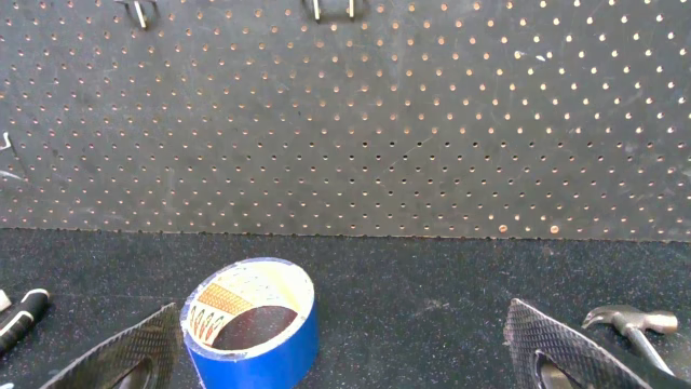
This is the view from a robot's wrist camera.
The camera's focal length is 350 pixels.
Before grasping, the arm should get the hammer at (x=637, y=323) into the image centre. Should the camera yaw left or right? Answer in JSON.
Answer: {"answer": "right"}
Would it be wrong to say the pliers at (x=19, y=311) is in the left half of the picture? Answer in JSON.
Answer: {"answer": "no"}
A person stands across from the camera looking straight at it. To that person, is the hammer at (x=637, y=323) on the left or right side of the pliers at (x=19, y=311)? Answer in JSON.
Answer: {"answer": "left"}
